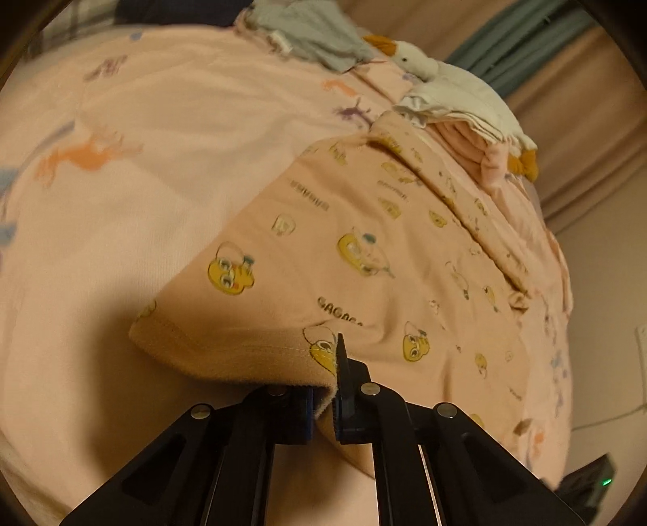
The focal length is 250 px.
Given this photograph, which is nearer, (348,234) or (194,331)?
(194,331)

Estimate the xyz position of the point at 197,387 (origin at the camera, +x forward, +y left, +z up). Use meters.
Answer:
(0.086, 0.054, -0.048)

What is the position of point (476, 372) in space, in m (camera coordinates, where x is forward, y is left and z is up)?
(0.171, -0.131, -0.086)

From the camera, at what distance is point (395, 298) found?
0.158 metres

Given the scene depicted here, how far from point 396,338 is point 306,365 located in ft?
0.254

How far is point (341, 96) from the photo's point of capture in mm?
299

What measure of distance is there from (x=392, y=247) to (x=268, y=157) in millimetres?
115

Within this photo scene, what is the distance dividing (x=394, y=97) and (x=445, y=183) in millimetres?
305

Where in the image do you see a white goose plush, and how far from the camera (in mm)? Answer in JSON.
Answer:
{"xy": [452, 96], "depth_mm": 388}

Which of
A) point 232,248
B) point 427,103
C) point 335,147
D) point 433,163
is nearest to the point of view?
point 232,248

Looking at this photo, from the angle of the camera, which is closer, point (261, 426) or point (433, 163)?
point (261, 426)

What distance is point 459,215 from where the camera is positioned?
0.879 ft

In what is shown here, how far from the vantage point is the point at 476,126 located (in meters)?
0.368

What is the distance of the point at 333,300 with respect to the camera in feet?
0.440

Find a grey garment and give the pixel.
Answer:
(311,36)

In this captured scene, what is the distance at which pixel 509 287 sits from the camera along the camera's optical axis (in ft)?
0.981

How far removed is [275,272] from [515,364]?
11.38 inches

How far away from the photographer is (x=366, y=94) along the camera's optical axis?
37.7 centimetres

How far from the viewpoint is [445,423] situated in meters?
0.057
